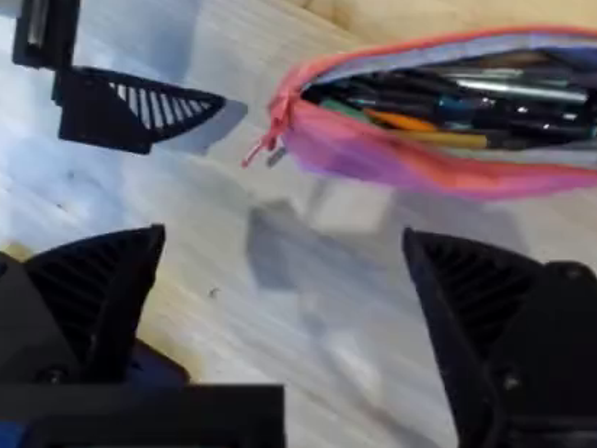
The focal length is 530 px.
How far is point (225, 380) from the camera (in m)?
0.41
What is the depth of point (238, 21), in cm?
39.7
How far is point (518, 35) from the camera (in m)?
0.29
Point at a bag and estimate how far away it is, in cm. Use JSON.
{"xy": [344, 147], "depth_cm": 31.1}
